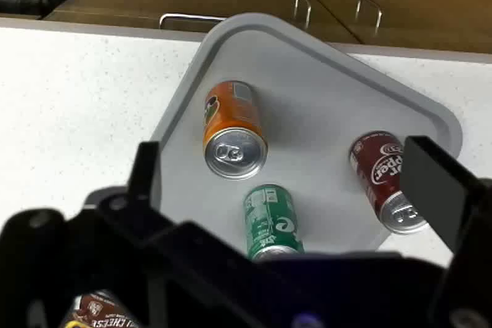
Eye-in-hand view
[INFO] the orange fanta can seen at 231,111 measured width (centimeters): 5
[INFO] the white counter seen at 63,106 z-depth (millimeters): 493
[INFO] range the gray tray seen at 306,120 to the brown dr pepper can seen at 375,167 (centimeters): 9
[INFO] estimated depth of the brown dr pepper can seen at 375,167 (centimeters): 44
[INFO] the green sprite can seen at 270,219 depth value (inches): 18
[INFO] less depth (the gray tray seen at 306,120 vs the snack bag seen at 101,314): gray tray
